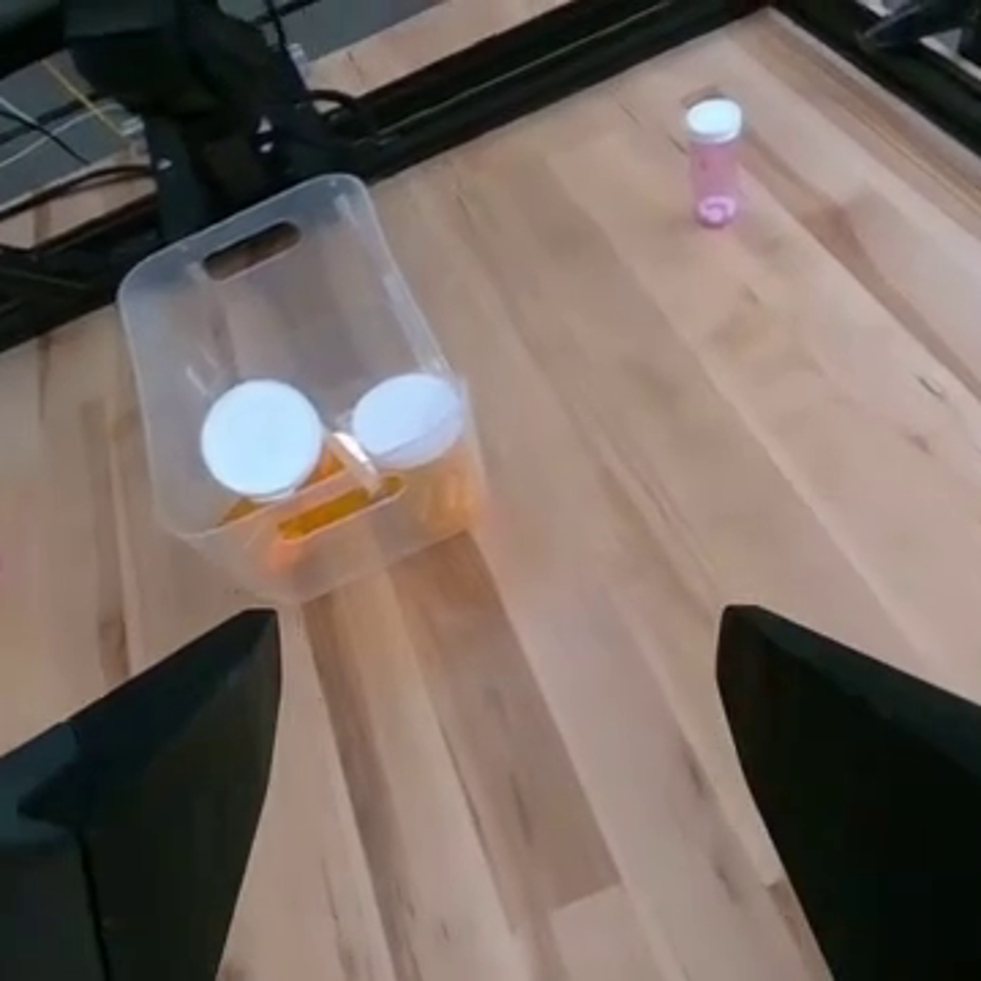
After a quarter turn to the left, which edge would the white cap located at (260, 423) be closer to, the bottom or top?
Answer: bottom
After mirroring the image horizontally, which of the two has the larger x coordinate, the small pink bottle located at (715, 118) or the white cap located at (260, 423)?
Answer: the white cap
